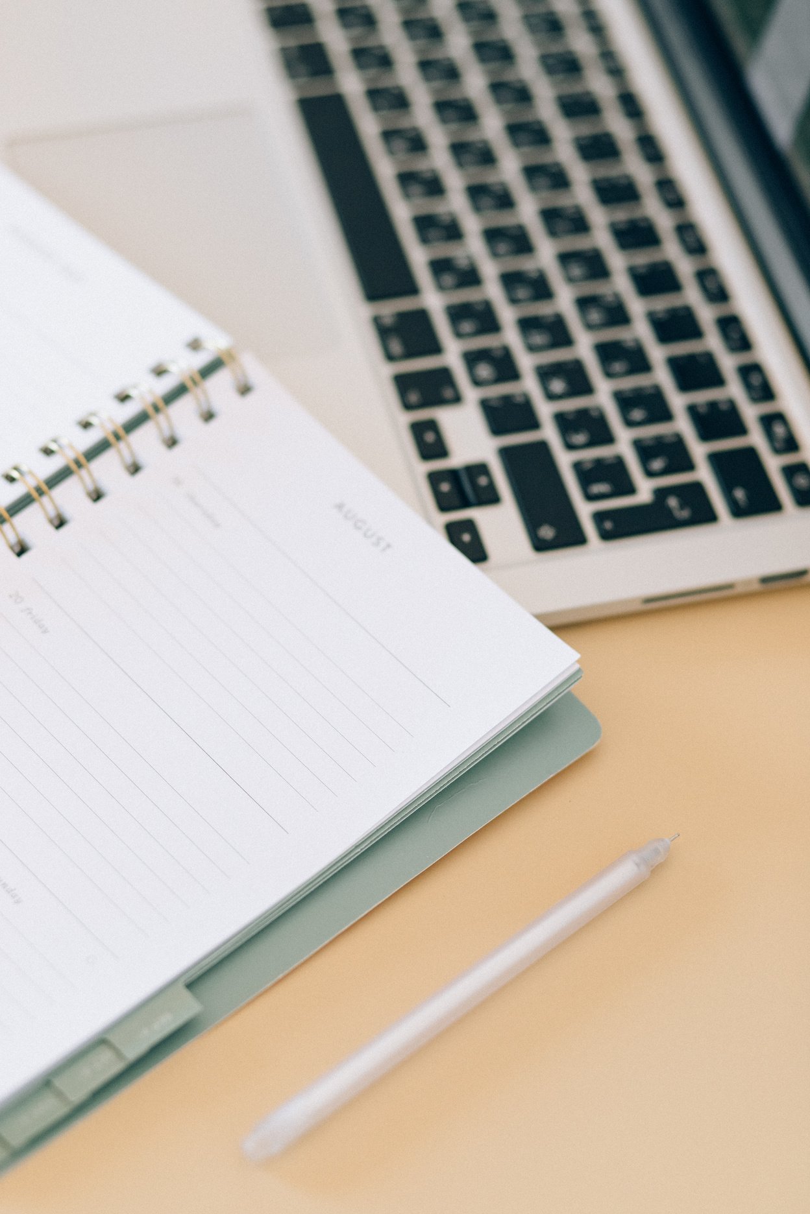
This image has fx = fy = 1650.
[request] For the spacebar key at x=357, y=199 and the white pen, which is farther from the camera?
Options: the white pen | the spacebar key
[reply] the spacebar key
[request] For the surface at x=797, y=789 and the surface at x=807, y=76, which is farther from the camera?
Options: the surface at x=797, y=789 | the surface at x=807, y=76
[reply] the surface at x=807, y=76
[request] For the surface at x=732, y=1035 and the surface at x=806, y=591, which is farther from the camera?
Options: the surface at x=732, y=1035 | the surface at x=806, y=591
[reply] the surface at x=806, y=591
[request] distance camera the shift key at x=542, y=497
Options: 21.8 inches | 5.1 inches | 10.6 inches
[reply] 21.8 inches
